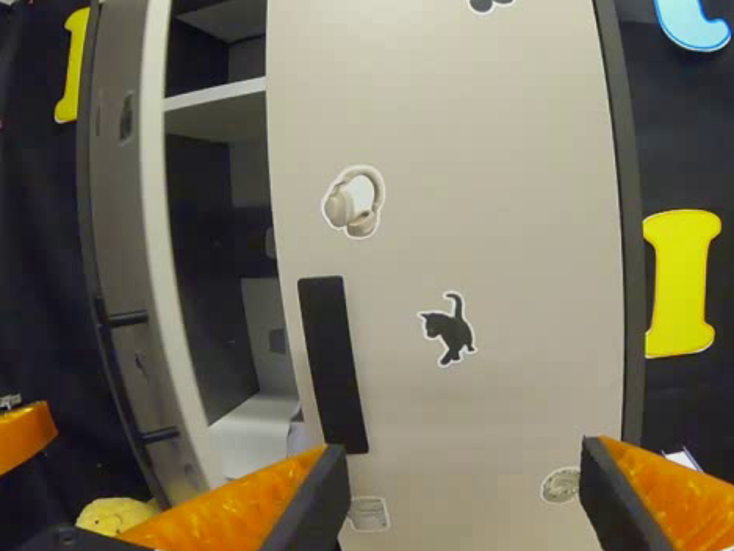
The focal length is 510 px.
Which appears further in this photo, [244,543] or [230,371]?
[230,371]

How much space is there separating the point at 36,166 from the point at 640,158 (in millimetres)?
1317

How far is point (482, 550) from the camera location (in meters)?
0.42

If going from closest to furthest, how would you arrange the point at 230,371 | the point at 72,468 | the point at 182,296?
the point at 182,296
the point at 230,371
the point at 72,468

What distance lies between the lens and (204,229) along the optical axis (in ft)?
2.25

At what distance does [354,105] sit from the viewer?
0.36 meters

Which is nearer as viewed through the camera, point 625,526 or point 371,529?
point 625,526

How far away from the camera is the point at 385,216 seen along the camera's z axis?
14.79 inches

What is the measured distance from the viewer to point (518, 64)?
0.34 m

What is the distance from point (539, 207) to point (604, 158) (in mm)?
67

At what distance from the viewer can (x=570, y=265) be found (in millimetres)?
358

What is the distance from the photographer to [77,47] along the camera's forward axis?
0.94 metres

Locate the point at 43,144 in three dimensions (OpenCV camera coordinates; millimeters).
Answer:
(-788, -315, 980)

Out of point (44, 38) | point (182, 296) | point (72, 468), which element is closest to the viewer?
point (182, 296)

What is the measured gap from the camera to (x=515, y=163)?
35.2 cm

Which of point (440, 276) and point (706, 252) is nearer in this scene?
point (440, 276)

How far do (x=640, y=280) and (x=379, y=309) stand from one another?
8.13 inches

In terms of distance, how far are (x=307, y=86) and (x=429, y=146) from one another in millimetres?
110

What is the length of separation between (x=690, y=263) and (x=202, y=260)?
2.829 feet

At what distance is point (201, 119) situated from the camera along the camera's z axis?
1.782ft

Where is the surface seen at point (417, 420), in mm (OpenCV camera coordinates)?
(38, 138, 404)

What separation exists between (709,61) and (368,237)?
87.0 centimetres

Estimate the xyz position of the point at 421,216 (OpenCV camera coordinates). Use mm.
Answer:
(41, -50, 372)
